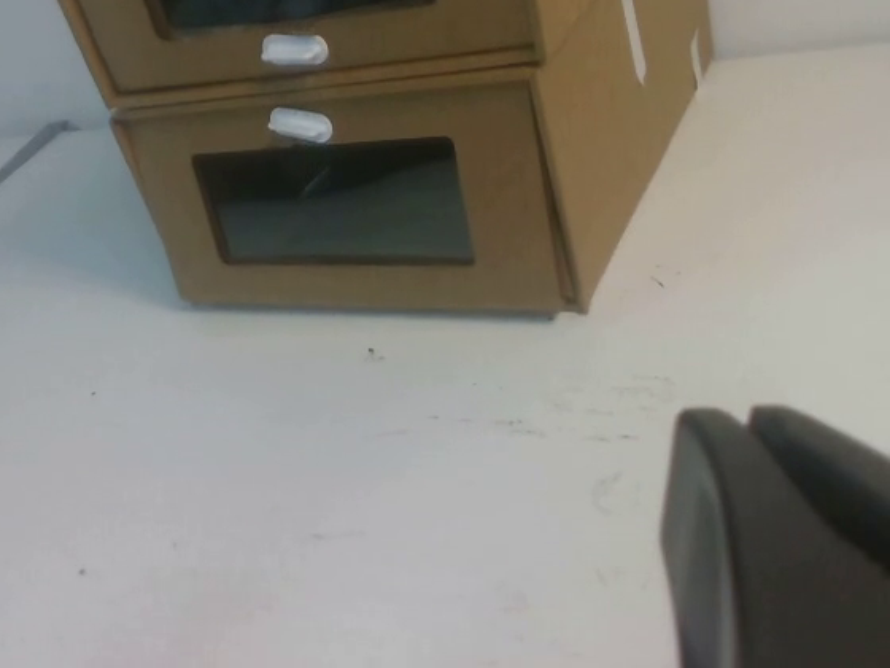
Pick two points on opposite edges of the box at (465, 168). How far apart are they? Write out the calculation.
True size ≈ 40.9 cm
Edges: (176, 278), (695, 81)
Size in pixels = √((695 − 176)² + (278 − 81)²) = 555 px
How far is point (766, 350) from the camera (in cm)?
46.5
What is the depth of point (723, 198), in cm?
59.9
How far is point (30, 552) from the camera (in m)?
0.490
